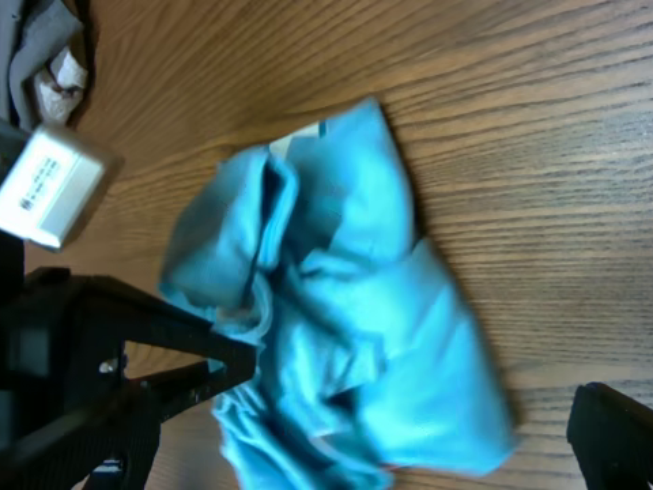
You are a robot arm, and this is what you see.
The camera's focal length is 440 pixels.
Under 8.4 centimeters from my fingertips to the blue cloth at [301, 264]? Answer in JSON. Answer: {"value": false}
